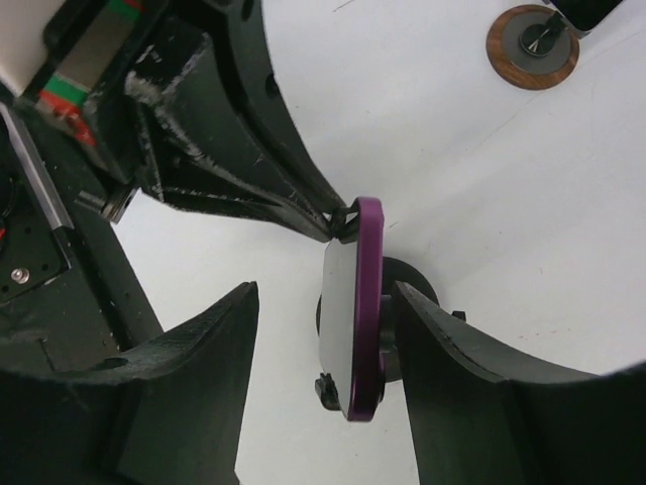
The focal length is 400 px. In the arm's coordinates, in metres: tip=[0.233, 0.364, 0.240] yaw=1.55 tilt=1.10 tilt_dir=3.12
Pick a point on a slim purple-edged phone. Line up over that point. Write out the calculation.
Slim purple-edged phone: pixel (353, 288)
Going straight down, the gripper lands at: (329, 313)
Gap right in the image ≈ 0.009 m
Gap up in the image ≈ -0.003 m
Image right, in the arm's axes = (cos(yaw), sin(yaw)) = (cos(1.55), sin(1.55)) = (0.021, 1.000)
Image up, in the arm's axes = (-sin(yaw), cos(yaw)) = (-1.000, 0.021)
Move = gap right * image right + gap up * image up = 0.009 * (0.021, 1.000) + (-0.003) * (-1.000, 0.021) = (0.003, 0.009) m
Target = tip + move = (0.233, 0.364) + (0.003, 0.009) = (0.236, 0.373) m
Distance to move = sqrt(0.003^2 + 0.009^2) = 0.009 m
Lined up before the move (within 0.02 m)? 0.009 < 0.02, so yes
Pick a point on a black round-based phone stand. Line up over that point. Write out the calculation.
Black round-based phone stand: pixel (398, 270)
Going straight down, the gripper lands at: (329, 313)
Gap right in the image ≈ 0.063 m
Gap up in the image ≈ 0.038 m
Image right, in the arm's axes = (cos(yaw), sin(yaw)) = (cos(1.55), sin(1.55)) = (0.021, 1.000)
Image up, in the arm's axes = (-sin(yaw), cos(yaw)) = (-1.000, 0.021)
Move = gap right * image right + gap up * image up = 0.063 * (0.021, 1.000) + 0.038 * (-1.000, 0.021) = (-0.037, 0.064) m
Target = tip + move = (0.233, 0.364) + (-0.037, 0.064) = (0.196, 0.428) m
Distance to move = sqrt((-0.037)^2 + 0.064^2) = 0.074 m
Lined up before the move (within 0.02 m)? 0.074 >= 0.02, so no
